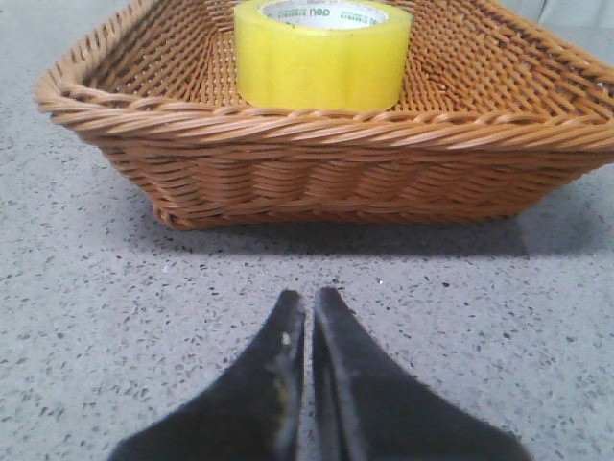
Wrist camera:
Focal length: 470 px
is the point at <37, 74> further away than 60 cm from cam
True or false?
Answer:
False.
What's the camera's distance to the point at <32, 423>? No need to be exact. Answer in a sentence.
Answer:
I'd say 13 cm.
Which is farther from the spot the photo was taken from, the point at <486, 233> or the point at <302, 366>? Answer in a sentence.
Answer:
The point at <486, 233> is the farther one.
I'd like to know how much farther the point at <330, 46> is than the point at <458, 259> from where the camera is. No need to be exact. Answer in a sentence.
Answer:
The point at <330, 46> is farther by 5 cm.
Tell me how far into the scene the point at <49, 55> sits, measured from the camera. No need to be exact. Tell me briefly.
Answer:
Around 38 cm.
